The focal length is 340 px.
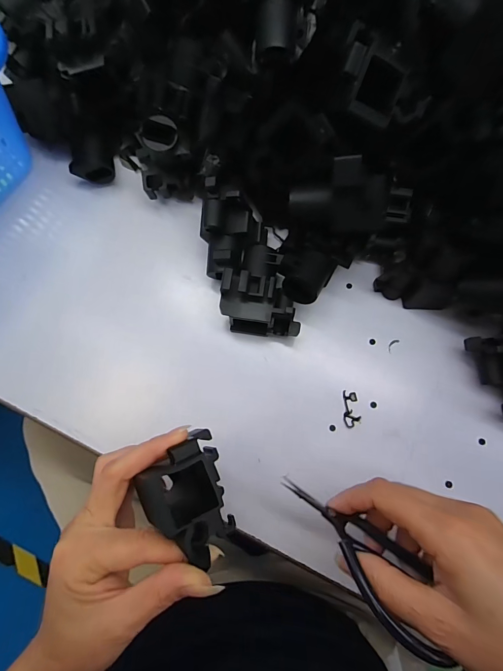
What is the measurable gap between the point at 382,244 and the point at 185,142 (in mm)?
187

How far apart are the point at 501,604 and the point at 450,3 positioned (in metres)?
0.328

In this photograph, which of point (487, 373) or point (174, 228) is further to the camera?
point (174, 228)

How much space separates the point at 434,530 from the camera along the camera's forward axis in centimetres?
17.3

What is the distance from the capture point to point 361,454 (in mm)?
278

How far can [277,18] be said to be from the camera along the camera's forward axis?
237 millimetres

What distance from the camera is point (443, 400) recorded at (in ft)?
0.940

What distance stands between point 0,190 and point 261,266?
0.843 feet

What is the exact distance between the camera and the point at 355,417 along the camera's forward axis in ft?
0.935

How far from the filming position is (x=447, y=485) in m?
0.271

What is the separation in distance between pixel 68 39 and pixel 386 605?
1.421ft

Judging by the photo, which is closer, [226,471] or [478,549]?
[478,549]

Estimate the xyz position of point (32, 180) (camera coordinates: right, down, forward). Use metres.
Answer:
(-0.216, -0.153, 0.340)

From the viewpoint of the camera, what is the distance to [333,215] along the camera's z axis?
0.826 ft

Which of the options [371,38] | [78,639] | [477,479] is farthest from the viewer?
[477,479]

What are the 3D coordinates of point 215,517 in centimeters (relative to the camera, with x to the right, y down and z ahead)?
(-2.1, 10.6, 20.2)

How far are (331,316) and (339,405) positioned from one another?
0.079m

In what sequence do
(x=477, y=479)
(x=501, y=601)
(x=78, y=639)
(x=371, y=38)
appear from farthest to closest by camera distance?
(x=477, y=479)
(x=371, y=38)
(x=78, y=639)
(x=501, y=601)

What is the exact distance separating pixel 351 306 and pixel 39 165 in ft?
1.090

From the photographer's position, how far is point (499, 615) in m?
0.153

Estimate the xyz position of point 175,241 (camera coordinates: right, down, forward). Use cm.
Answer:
(-7.2, -8.9, 32.6)

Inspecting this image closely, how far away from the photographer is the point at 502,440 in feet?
0.905

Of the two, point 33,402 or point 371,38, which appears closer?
point 371,38
